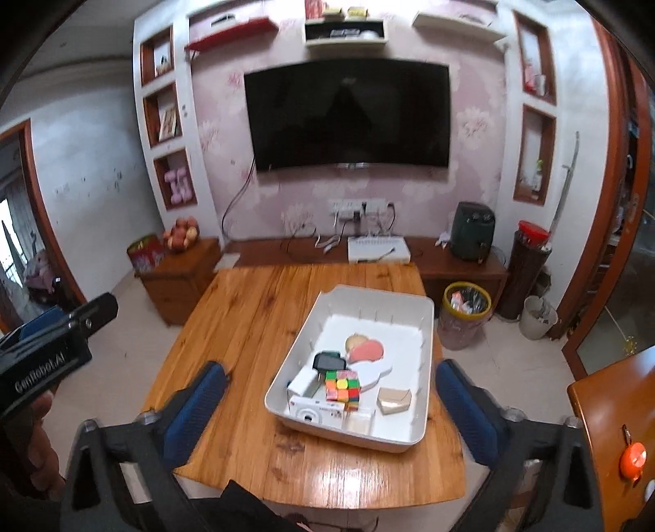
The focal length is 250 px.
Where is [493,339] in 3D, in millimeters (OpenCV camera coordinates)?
(971, 305, 1273)

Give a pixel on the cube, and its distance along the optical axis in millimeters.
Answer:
[343, 388], 429 millimeters

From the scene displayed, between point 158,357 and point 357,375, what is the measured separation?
1511 mm

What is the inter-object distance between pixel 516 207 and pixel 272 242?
60.55 inches

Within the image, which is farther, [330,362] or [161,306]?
[161,306]

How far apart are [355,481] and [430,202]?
4.535 ft

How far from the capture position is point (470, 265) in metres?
1.242

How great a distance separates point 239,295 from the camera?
2.379 feet

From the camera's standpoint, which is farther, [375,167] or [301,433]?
[375,167]

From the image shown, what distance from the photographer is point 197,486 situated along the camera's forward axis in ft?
1.125

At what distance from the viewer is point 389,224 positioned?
1427 millimetres

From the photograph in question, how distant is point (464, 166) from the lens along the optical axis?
3.786ft

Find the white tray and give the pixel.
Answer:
(426, 323)

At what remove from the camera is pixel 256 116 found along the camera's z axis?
3.363ft

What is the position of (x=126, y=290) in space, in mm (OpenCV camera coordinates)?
(-2114, 22, 1974)

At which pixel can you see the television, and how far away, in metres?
(348,115), 1.015 metres

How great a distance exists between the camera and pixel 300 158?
117.1 cm

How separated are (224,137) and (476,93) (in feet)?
4.612

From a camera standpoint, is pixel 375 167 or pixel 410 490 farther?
pixel 375 167

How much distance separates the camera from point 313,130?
1074 mm
